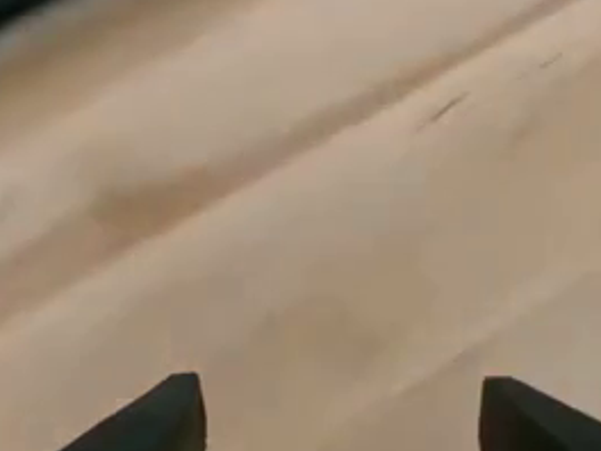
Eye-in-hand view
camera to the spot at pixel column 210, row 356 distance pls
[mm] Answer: 241 mm
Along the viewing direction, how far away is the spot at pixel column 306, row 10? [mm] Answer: 278 mm
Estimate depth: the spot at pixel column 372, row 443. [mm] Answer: 237 mm
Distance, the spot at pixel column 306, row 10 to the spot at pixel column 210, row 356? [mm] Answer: 131 mm
